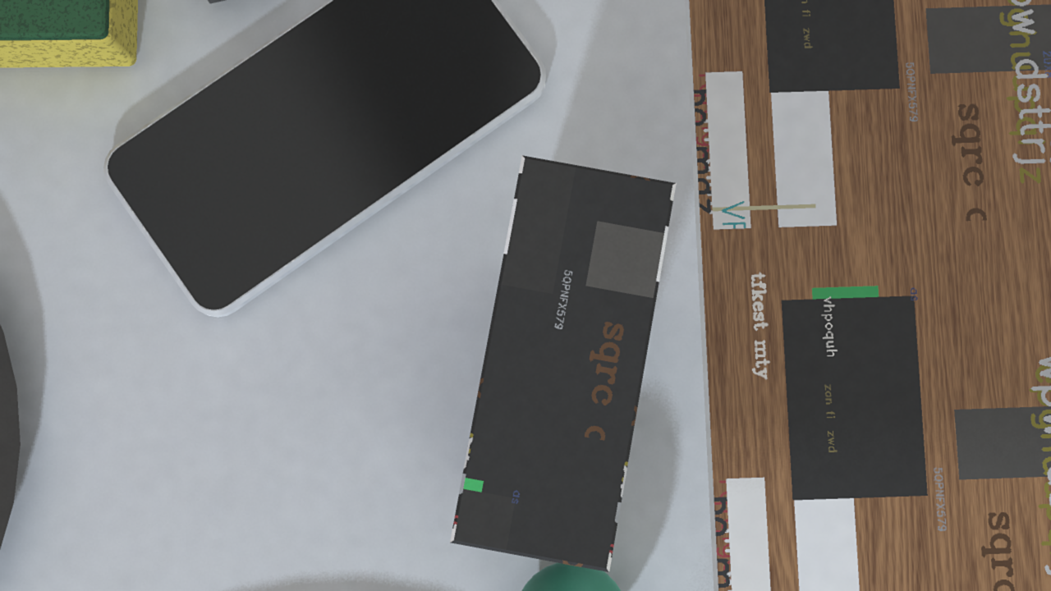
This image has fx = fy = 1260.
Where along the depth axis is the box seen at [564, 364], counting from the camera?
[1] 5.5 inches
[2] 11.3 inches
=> [2] 11.3 inches
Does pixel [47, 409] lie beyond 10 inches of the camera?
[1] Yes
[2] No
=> [1] Yes
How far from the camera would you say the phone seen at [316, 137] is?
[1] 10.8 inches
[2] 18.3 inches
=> [2] 18.3 inches
